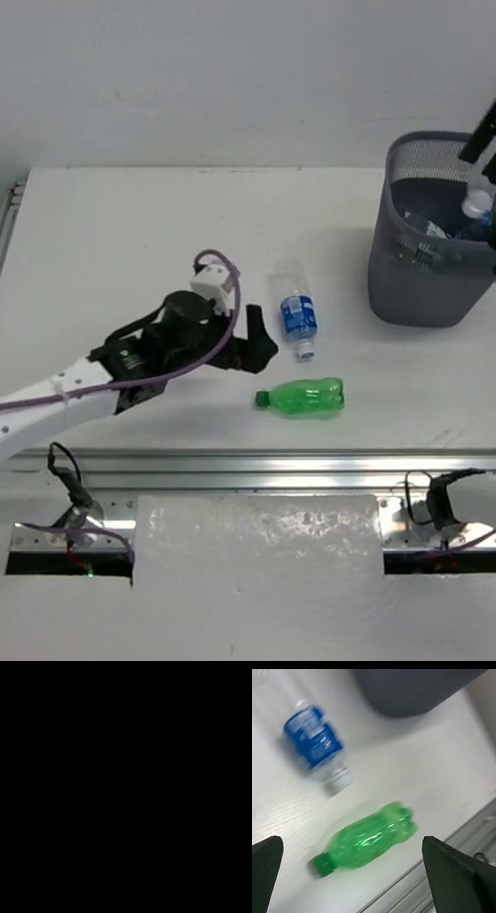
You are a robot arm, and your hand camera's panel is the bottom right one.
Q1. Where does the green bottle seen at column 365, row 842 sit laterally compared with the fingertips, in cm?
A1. 1.2 cm to the right

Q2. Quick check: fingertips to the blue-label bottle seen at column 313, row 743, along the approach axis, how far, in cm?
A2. 18.9 cm

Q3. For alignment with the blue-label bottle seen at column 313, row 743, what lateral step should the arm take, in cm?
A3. 5.8 cm to the left

